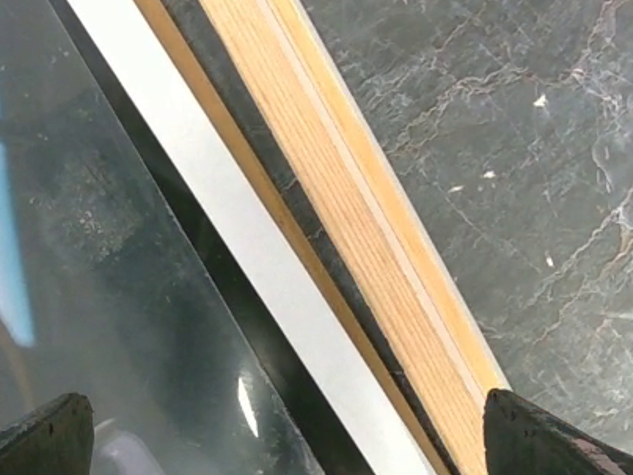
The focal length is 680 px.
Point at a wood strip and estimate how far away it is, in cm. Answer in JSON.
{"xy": [437, 367], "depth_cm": 21.0}
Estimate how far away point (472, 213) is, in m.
0.209
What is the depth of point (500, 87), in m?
0.204
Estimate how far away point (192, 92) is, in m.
0.208
